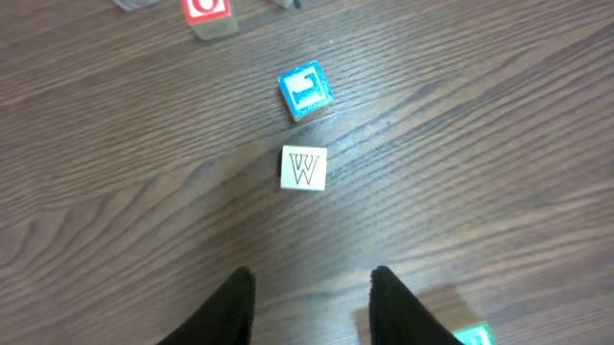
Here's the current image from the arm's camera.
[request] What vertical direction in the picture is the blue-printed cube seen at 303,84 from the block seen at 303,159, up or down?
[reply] up
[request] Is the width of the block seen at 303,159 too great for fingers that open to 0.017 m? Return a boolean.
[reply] True
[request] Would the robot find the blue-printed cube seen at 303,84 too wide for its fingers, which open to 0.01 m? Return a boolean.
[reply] True
